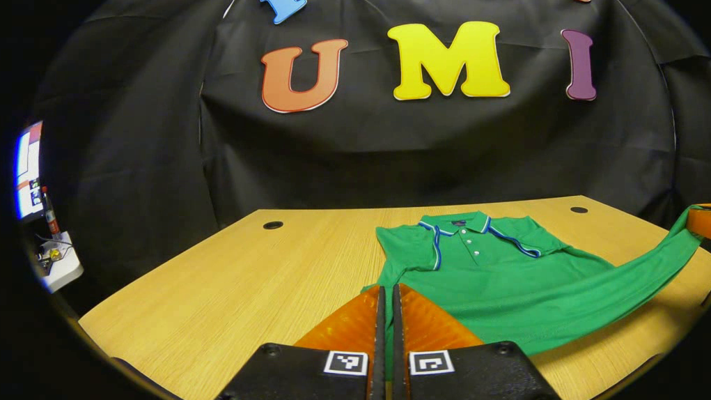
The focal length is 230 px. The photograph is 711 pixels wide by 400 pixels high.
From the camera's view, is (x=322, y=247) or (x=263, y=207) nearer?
(x=322, y=247)

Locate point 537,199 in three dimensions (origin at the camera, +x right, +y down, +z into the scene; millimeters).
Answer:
(546, 4, 514)

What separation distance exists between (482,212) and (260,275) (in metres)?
0.493

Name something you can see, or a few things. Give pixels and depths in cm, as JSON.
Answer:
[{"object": "table", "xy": [237, 279], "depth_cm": 32.7}]

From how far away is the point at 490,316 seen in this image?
18.5 cm

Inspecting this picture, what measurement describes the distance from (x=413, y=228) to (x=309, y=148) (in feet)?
1.331

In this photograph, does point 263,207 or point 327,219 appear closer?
point 327,219

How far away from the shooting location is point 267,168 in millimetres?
712

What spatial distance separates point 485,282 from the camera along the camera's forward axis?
248mm

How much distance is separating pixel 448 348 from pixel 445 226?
0.404 metres

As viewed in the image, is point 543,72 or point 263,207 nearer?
point 543,72

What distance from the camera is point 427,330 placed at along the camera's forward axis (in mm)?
85

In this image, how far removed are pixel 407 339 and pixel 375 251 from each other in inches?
12.70

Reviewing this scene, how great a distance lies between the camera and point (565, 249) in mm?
241

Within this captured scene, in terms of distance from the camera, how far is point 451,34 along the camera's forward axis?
1.352ft

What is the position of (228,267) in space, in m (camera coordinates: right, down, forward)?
(-0.251, 0.148, 0.367)

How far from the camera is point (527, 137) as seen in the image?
1.538 feet

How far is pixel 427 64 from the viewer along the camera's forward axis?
1.573ft
